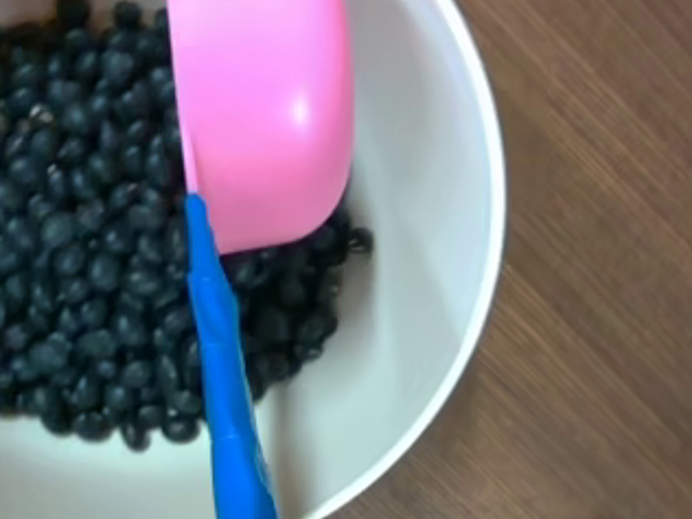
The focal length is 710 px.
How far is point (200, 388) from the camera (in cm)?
20.2
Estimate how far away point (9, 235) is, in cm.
18.2
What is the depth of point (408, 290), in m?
0.192
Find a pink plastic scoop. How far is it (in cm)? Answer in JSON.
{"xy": [259, 31], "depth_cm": 12.1}
